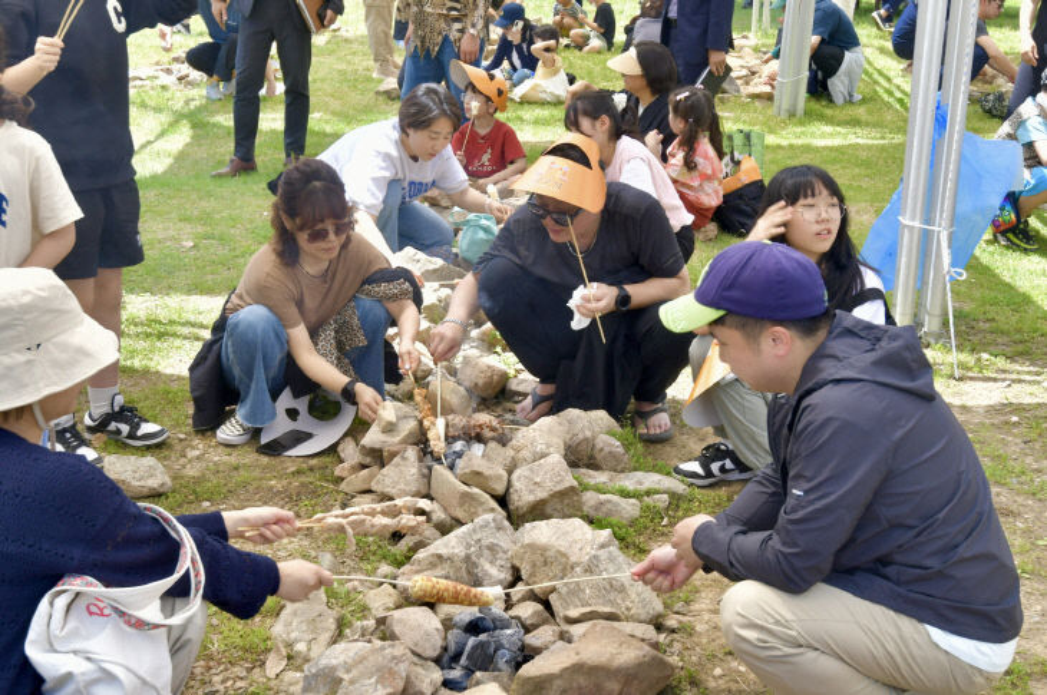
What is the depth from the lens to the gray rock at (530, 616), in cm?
305.3
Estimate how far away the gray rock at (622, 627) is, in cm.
297.3
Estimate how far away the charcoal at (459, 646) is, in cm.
289.5
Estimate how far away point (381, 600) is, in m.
3.12
